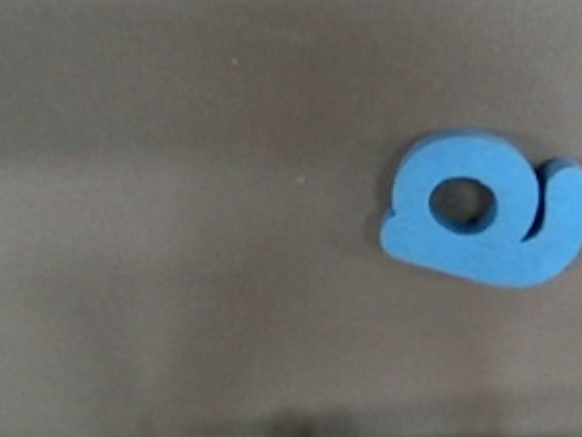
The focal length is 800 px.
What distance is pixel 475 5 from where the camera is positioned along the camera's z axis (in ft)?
0.411

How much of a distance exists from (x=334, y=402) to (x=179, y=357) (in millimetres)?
30

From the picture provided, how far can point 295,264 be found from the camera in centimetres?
14.2

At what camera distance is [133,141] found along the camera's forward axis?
0.453ft

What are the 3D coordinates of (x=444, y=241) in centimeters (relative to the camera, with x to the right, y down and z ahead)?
(2.5, 0.4, 13.1)

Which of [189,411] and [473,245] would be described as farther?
[189,411]

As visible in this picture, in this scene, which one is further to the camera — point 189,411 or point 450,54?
point 189,411

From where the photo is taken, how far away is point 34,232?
0.475 feet

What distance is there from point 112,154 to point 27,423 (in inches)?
2.22

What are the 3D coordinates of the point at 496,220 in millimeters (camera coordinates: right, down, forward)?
(34, 0, 128)

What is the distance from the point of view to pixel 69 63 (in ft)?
0.442

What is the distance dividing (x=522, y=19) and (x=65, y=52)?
7.5 cm

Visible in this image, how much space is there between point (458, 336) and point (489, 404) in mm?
15

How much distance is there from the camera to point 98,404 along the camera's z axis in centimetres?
15.4

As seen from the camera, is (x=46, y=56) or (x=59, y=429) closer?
(x=46, y=56)

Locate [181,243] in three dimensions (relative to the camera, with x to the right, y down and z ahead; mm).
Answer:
(-19, 4, 143)

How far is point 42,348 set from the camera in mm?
152

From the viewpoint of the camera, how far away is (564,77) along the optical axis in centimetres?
12.7

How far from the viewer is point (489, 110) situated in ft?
0.427

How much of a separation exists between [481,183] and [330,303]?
34mm

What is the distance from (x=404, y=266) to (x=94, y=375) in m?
0.061
